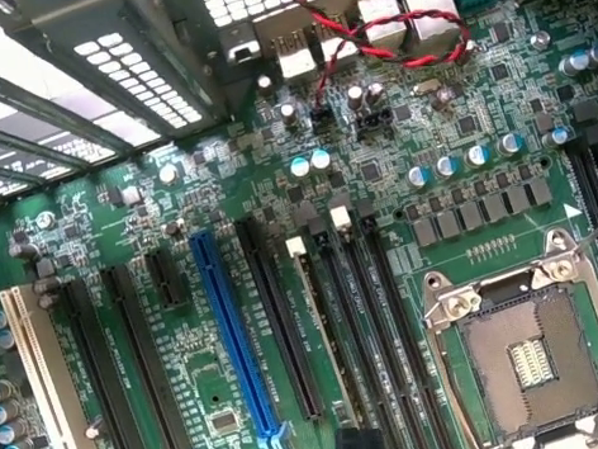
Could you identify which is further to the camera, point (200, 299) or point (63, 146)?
point (200, 299)

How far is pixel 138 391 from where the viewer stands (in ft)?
0.720

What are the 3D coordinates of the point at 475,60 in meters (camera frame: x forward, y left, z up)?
(0.217, -0.077, 0.071)

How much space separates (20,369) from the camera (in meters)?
0.220

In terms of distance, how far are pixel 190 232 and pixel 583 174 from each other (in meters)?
0.170

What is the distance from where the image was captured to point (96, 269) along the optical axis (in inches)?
8.83

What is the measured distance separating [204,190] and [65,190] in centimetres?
6.3

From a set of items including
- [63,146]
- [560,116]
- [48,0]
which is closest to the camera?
[48,0]

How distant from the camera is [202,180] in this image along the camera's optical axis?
22.3cm

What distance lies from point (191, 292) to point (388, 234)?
0.090 meters

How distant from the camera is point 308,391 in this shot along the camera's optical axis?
20.5cm

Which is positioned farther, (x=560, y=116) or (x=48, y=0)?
(x=560, y=116)

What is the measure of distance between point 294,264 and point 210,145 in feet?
0.210

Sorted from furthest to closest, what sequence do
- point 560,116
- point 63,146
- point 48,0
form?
point 560,116, point 63,146, point 48,0

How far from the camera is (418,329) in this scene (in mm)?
213

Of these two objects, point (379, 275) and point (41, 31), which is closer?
point (41, 31)

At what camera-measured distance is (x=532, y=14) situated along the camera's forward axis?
8.52 inches

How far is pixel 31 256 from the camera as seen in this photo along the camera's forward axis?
222 millimetres

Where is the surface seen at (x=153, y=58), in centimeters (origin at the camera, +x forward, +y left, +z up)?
(14.8, 4.2, 4.7)

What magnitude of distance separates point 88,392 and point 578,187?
234 millimetres

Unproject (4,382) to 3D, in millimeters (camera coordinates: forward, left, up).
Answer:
(222, 131, -71)

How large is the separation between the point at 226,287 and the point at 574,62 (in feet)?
0.567

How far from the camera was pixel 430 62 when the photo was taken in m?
0.217
